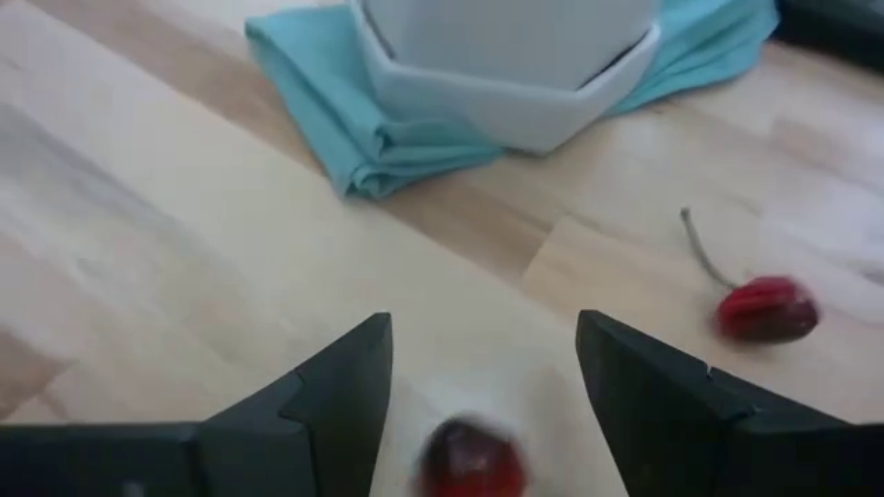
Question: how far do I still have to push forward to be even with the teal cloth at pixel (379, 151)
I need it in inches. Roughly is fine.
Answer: 2 in

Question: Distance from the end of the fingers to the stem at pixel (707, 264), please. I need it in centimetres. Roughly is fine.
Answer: 9 cm

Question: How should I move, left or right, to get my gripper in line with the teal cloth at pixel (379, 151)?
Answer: Left

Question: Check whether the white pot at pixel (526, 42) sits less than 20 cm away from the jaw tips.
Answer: Yes

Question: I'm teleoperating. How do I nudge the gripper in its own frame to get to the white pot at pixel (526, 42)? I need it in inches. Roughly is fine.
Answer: 1 in right, 3 in up and 2 in forward

